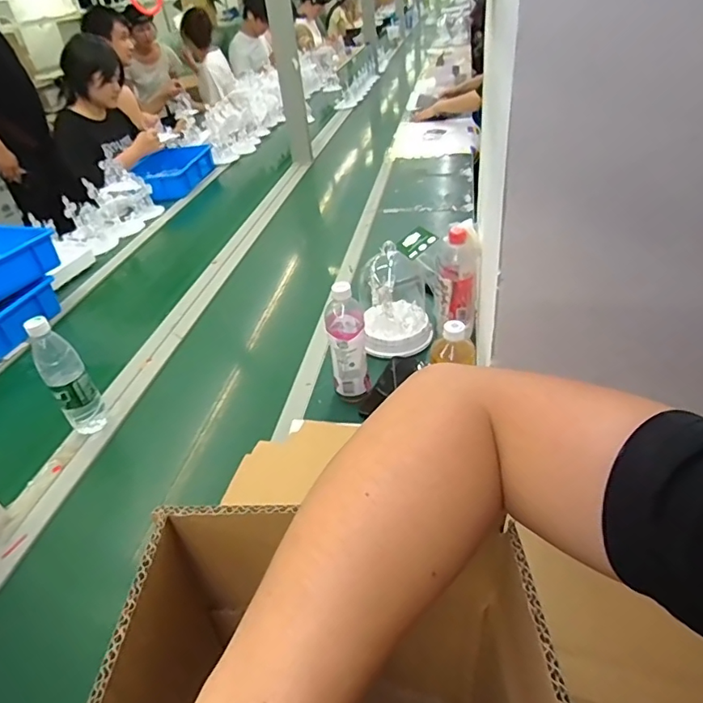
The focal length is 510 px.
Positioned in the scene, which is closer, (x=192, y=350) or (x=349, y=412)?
(x=349, y=412)

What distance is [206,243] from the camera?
87.66 inches

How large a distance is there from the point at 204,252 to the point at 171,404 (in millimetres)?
1302

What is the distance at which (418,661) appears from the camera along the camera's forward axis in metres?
0.403

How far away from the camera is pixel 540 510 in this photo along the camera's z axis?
24.5 centimetres

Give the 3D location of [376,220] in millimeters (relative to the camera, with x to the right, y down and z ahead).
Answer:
(79, -413, 1617)

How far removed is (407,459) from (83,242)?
1.678 m

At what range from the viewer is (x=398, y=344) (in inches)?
39.15

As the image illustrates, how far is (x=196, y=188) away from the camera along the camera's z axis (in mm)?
2044

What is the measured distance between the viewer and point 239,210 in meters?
2.447

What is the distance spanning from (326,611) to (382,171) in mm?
1955

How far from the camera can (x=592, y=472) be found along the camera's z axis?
0.736 feet

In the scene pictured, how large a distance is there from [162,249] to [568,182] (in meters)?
1.736

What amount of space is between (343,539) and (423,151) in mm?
2184

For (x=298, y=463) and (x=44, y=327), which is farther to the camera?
(x=44, y=327)

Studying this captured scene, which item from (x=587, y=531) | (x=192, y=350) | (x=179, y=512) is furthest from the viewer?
(x=192, y=350)

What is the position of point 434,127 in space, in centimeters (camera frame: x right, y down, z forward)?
(36.8, -99.7, 228.8)

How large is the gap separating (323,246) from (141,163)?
0.865 m

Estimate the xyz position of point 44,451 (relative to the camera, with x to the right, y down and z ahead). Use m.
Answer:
(-0.680, 0.221, 1.121)

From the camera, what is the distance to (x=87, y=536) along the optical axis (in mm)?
849

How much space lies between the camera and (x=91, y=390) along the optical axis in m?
0.896

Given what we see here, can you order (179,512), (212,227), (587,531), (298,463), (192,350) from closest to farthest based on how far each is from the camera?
(587,531)
(179,512)
(298,463)
(192,350)
(212,227)

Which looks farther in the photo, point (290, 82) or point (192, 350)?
point (290, 82)
